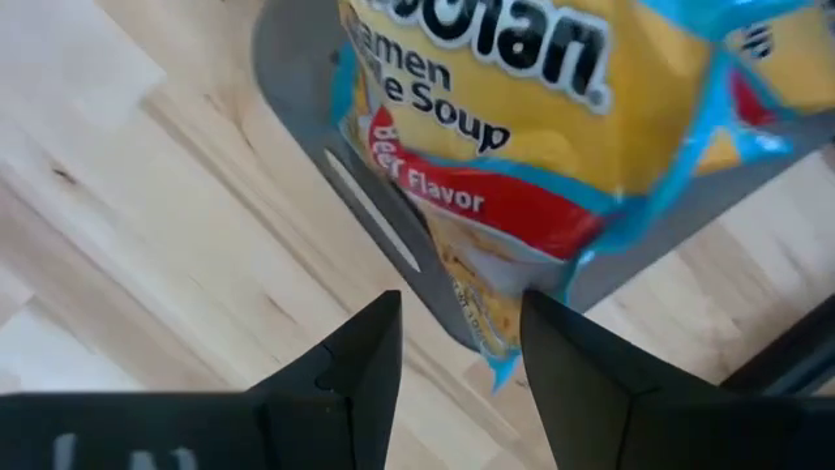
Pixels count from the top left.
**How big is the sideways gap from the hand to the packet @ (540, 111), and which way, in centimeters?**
Right 1.2 centimeters.

